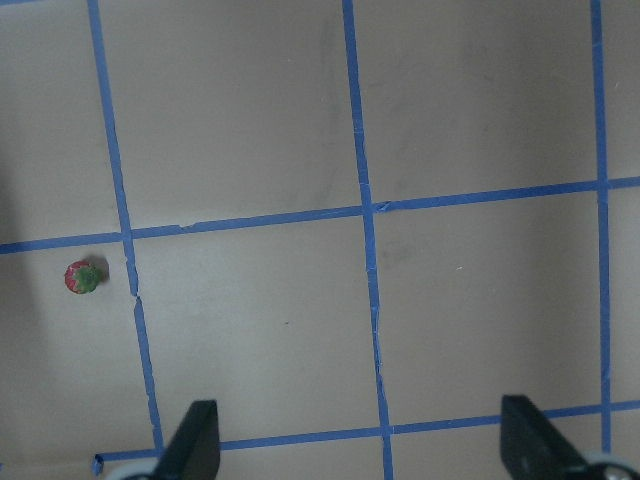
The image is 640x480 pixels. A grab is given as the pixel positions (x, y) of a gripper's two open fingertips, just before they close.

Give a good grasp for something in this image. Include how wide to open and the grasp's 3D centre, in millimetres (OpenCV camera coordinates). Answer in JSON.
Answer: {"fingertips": [[86, 245], [87, 305]], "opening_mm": 62, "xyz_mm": [-237, 34, 468]}

